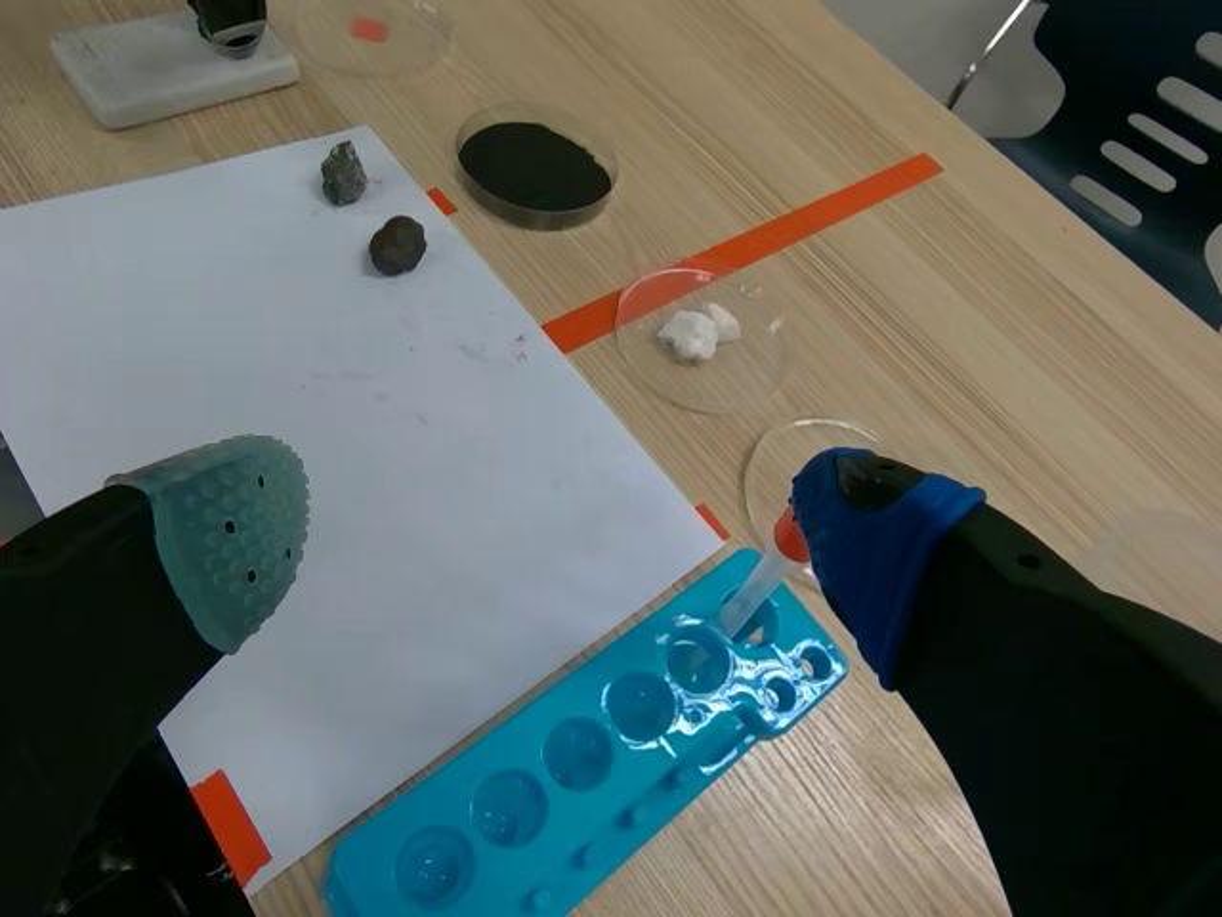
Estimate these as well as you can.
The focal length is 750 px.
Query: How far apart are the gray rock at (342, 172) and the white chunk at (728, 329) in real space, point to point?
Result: I get 20.3 cm.
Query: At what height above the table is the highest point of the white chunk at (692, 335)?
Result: It reaches 1.5 cm.
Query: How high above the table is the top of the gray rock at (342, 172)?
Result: It reaches 2.4 cm.
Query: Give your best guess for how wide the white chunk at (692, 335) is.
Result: It's about 2.7 cm across.
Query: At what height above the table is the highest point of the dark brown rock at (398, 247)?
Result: Its top is 1.9 cm up.
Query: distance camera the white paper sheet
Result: I'd estimate 30.6 cm.
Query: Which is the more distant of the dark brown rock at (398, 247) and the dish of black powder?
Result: The dish of black powder sits farther back.
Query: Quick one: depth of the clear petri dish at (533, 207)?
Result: I'd say 39.6 cm.
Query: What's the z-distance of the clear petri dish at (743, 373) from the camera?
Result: 37.5 cm, roughly.
